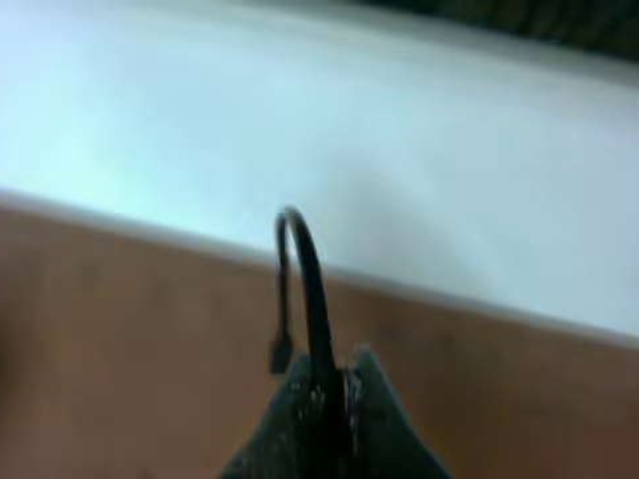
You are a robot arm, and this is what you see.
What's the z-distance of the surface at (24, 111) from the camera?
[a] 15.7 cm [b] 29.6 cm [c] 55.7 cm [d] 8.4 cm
c
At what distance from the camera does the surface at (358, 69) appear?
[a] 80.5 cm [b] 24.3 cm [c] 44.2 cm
c
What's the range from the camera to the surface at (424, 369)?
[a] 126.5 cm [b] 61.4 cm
b
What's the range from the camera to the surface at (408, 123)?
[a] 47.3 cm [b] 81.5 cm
a
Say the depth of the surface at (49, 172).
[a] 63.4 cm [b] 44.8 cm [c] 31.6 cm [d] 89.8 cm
a
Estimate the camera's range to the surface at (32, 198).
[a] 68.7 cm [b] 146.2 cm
a
